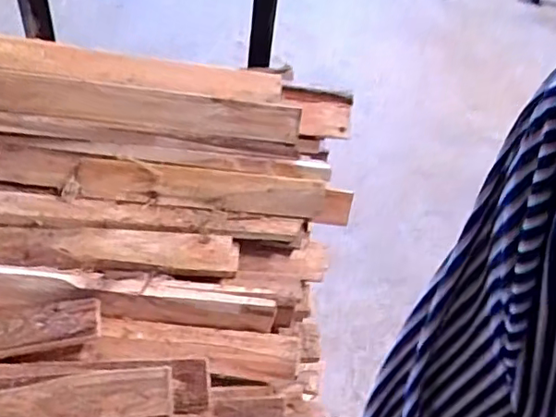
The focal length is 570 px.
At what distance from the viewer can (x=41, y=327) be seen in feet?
2.049

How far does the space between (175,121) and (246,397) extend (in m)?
0.400

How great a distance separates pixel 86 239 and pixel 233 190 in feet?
0.686

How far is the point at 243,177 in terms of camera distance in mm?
809

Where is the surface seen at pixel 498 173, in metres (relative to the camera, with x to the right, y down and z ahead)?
(0.108, -0.017, 0.279)

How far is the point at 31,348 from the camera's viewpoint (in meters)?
0.616

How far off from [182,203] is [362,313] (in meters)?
0.719

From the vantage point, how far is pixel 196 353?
2.198 ft

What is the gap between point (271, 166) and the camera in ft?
2.701

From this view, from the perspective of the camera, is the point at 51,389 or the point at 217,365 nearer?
the point at 51,389

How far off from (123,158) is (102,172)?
35mm

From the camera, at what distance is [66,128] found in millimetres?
782

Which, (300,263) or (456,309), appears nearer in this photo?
(456,309)

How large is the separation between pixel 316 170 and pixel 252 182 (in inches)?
3.81

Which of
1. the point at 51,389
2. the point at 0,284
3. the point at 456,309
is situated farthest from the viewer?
the point at 0,284

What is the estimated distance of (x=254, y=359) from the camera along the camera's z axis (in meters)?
0.674

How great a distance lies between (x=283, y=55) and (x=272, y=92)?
138.3cm

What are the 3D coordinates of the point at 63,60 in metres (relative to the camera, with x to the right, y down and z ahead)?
(-0.312, -0.214, 0.836)

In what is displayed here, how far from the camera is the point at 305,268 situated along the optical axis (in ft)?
2.681

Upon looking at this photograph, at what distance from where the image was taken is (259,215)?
809mm

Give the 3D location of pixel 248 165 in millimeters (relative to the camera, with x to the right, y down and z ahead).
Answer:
(-42, -60, 813)

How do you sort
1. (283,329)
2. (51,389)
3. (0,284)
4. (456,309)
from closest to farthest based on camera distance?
(456,309), (51,389), (0,284), (283,329)

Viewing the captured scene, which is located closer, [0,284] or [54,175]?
[0,284]
